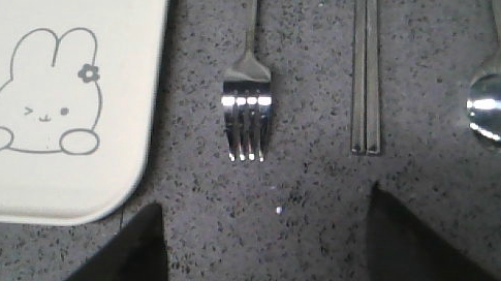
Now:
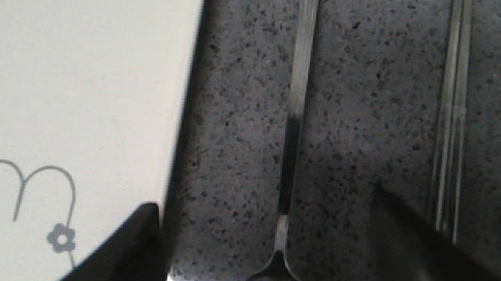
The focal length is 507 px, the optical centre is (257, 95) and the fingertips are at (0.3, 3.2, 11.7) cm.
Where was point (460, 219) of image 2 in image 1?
[380, 26]
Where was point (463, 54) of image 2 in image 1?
out of view
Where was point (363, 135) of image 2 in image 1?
out of view
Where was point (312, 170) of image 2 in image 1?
[270, 9]
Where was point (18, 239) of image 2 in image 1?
[55, 78]
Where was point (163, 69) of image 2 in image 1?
out of view
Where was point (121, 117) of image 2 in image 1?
out of view
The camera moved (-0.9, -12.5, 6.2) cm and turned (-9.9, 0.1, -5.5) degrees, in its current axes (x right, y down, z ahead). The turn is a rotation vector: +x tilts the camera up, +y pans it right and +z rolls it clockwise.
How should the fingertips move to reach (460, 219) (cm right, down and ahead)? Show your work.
In image 1: (380, 26)
Lens distortion: small
Without the rotation = (380, 26) rotated by (9.9, -0.1, 5.5) degrees = (394, -53)
Parallax in y = -53 - 219 = -272 px
Pixels from centre = -53 - 95 = -148 px
Depth = (focal length * move down - pixels from centre * move ahead) / parallax = (507 * (-12.5) - (-148) * 6.2) / (-272) = (-6337.5 - (-917.6)) / (-272) = -5419.9 / (-272) = 19.9 cm
Right of the camera = (x - centre x) * depth / focal length = (460 - 257) * 19.9 / 507 = 8.0 cm
Down from the camera = (y - centre y) * depth / focal length = (219 - 95) * 19.9 / 507 = 4.9 cm
From the fingertips = (right, down, depth) - fingertips = (8.0, 4.9, 19.9) - (0.3, 3.2, 11.7) = (7.7, 1.7, 8.2) cm
Between the fingers? no
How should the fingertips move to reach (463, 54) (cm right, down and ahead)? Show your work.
In image 1: out of view, so can't triangulate
Depth by eye ≈ 21.1 cm
Right of the camera = (x - centre x) * depth / focal length = (463 - 257) * 21.1 / 507 = 8.6 cm
Down from the camera = (y - centre y) * depth / focal length = (54 - 95) * 21.1 / 507 = -1.7 cm
From the fingertips = (right, down, depth) - fingertips = (8.6, -1.7, 21.1) - (0.3, 3.2, 11.7) = (8.3, -4.9, 9.4) cm
Between the fingers? no
